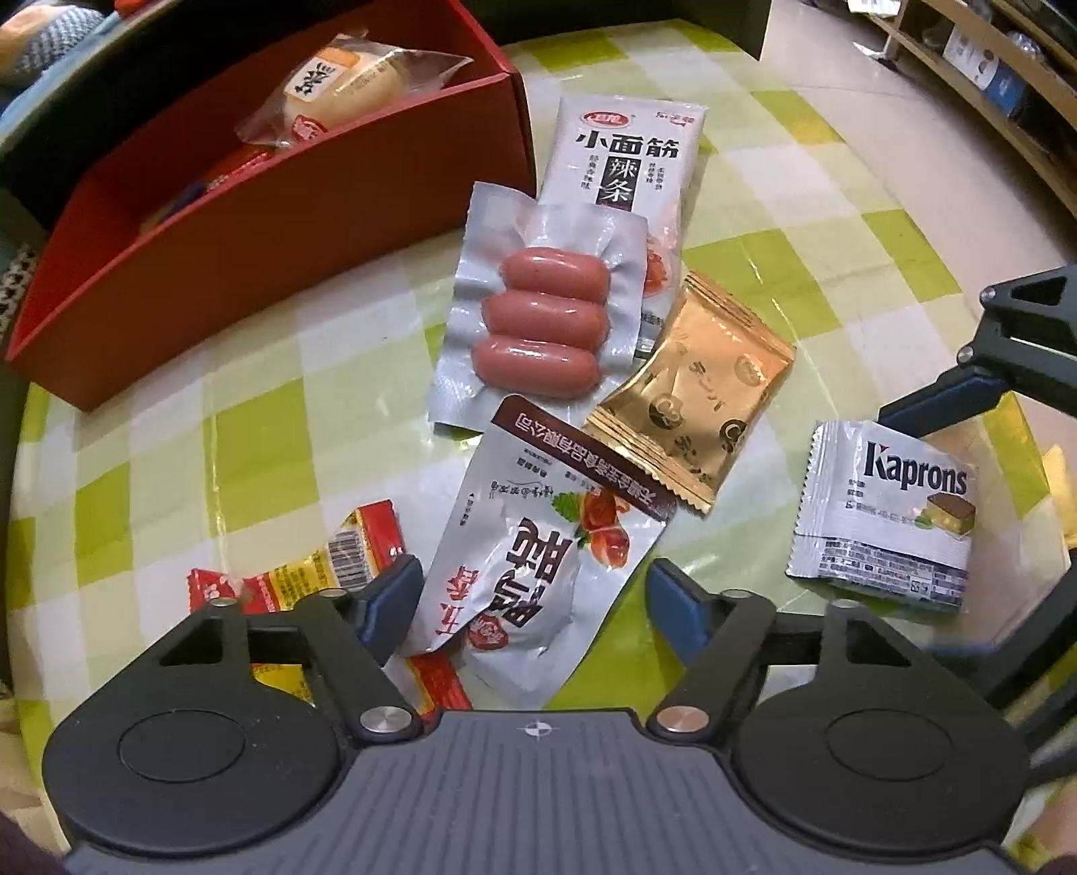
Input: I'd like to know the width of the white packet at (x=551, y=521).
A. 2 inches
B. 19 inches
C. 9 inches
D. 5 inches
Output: A.
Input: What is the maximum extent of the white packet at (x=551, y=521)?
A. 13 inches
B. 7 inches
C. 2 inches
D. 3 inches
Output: D.
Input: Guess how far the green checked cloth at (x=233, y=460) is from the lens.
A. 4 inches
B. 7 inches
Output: B.
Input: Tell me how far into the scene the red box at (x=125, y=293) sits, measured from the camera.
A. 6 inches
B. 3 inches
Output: A.
